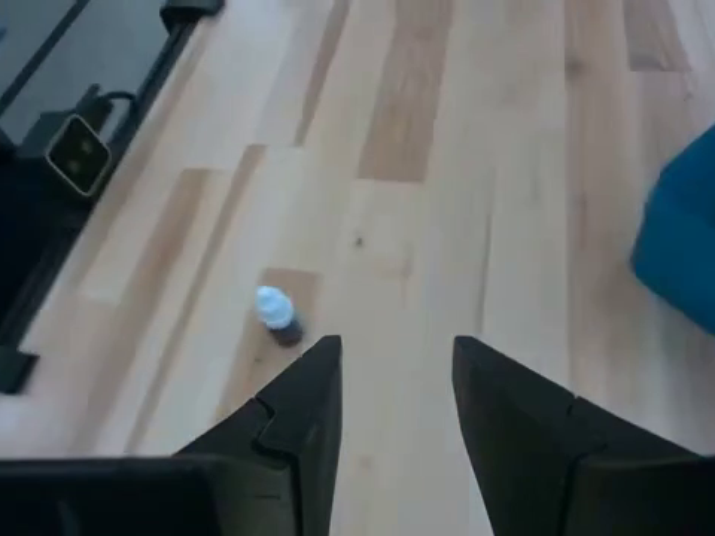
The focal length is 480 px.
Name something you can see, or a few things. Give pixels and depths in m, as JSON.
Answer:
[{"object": "small bottle", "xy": [277, 314], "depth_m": 0.244}]

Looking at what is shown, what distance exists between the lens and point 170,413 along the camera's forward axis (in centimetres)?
26.2

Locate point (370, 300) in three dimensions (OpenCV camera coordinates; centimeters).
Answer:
(0.7, 1.9, 28.1)

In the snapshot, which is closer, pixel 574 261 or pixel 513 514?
pixel 513 514

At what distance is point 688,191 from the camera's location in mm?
241

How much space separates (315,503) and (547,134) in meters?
0.313

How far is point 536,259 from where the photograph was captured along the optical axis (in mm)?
280

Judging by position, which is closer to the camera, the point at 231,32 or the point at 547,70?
the point at 547,70

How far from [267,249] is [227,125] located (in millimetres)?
124

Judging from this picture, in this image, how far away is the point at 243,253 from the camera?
0.309m

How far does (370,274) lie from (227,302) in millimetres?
88

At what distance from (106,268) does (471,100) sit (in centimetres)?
27.9

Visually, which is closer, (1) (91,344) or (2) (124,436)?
(2) (124,436)

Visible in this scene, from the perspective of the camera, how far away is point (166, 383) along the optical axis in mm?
271

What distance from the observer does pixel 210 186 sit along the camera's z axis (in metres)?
0.342

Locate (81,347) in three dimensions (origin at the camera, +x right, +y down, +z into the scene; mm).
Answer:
(-168, 48, 290)

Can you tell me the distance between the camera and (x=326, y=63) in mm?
395

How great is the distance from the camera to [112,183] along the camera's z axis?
0.357m
